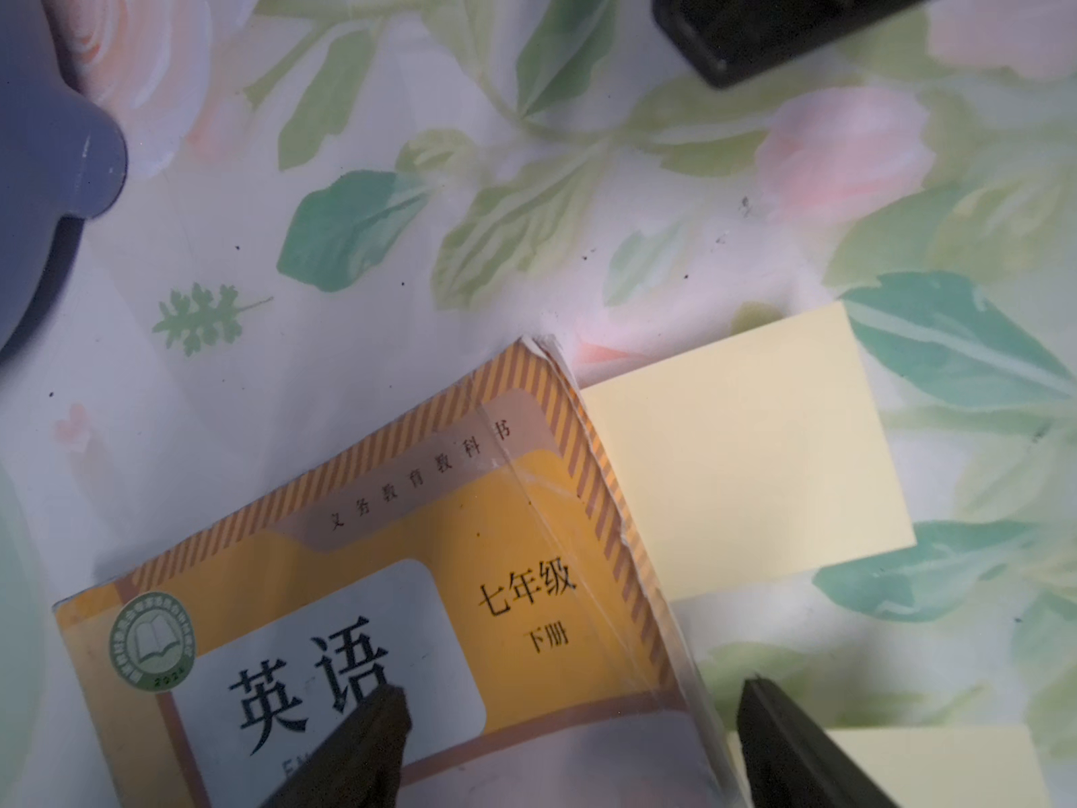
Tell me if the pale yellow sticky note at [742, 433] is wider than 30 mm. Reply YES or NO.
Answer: YES.
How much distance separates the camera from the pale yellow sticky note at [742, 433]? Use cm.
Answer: 10.9 cm.
